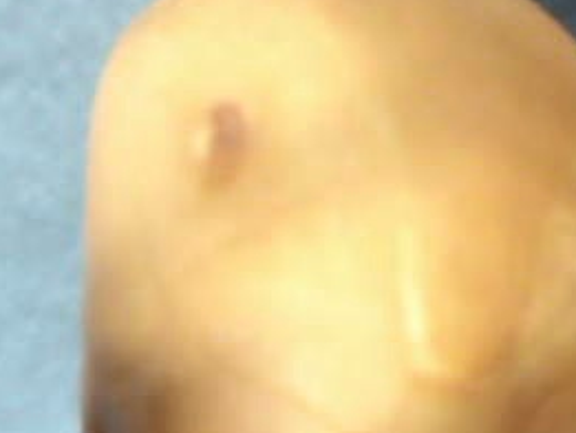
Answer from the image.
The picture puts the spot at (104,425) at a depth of 3.4 in.
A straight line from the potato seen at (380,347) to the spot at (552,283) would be 0.6 in long.
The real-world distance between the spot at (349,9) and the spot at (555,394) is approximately 1.4 in.
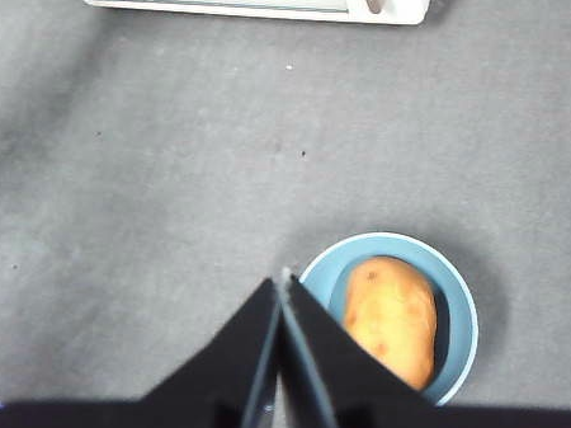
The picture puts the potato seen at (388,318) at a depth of 14.5 in.
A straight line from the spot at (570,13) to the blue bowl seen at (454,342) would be 11.6 in long.
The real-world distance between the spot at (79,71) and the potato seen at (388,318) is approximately 17.0 in.
